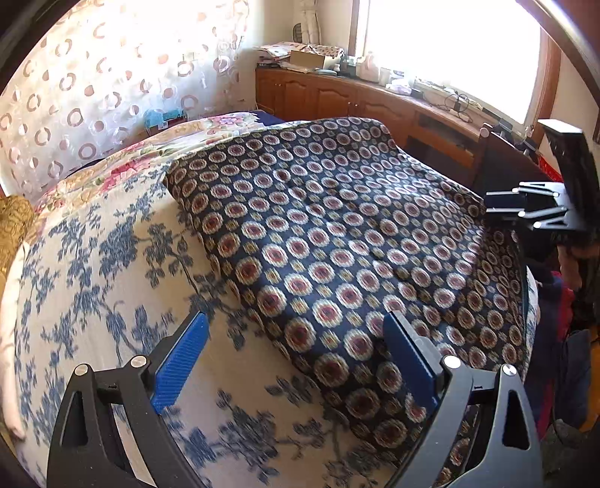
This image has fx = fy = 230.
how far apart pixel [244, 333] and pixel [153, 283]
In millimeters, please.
83 mm
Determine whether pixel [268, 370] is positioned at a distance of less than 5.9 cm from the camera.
no
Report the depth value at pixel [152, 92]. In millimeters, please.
1211 mm
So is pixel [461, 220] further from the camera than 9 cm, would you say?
yes
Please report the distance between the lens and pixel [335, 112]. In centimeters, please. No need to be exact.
131 cm
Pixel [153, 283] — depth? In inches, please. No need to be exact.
6 in
